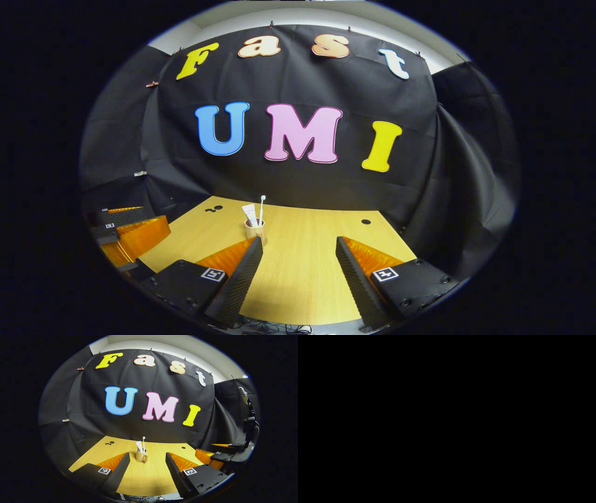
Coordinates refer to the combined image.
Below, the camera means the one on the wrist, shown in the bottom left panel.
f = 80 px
Q1. which one is more distant the small beige cup at 141,456 or point 174,441
Use a full sentence.
A1. Of the pair the small beige cup at 141,456 and point 174,441, the one farther out is point 174,441.

Q2. From this vantage point, how far off is point 197,439? Tell me briefly.
A2. The z-distance from the camera to point 197,439 is 902mm.

Q3. Quick one: depth of point 140,400? Tell me briefly.
A3. The camera sees point 140,400 at a depth of 701mm.

Q4. Point 101,422 from the small beige cup at 141,456, distance? Use a full sentence.
A4. The Euclidean distance from point 101,422 to the small beige cup at 141,456 measures 588mm.

Q5. Point 141,463: less than 230mm from camera? Reply YES or NO.
A5. NO

